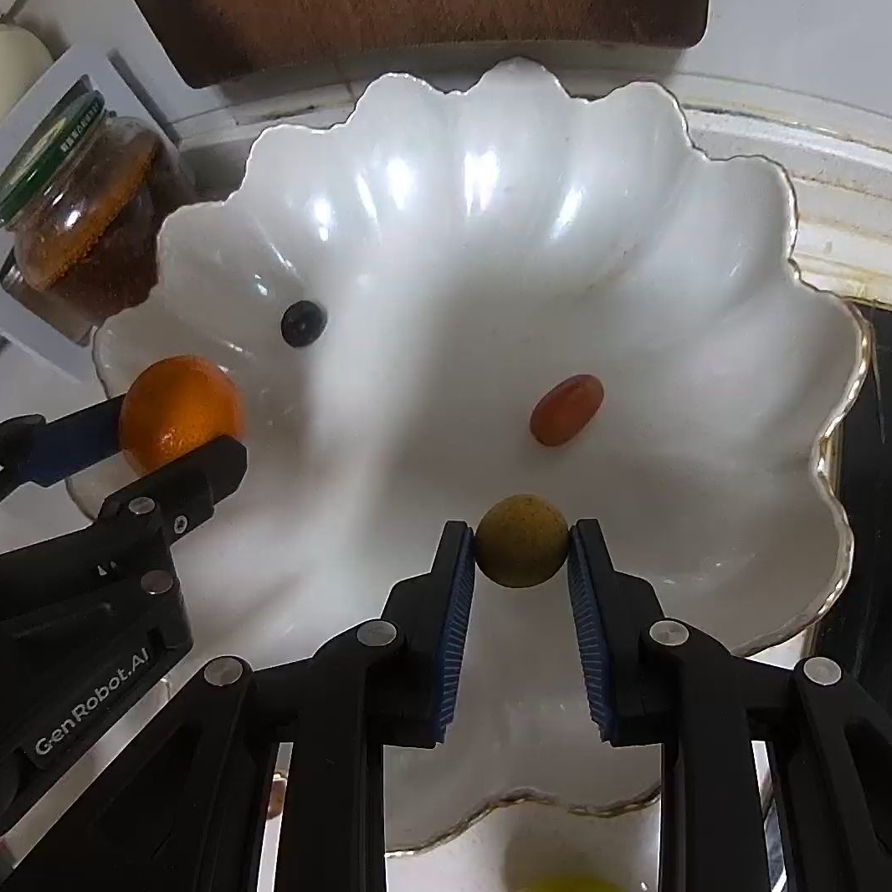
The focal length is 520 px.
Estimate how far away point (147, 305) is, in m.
0.19
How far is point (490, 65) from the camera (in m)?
0.20
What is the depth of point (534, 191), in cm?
21.7
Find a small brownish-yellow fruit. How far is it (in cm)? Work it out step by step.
Pixel: (524, 532)
Edges: (520, 494), (520, 586)
Apparent size = 586 - 494 = 92 px
Actual size ≈ 2.1 cm
Distance = focal length * actual size / apparent size = 520 * 2.1 / 92 = 11.9 cm
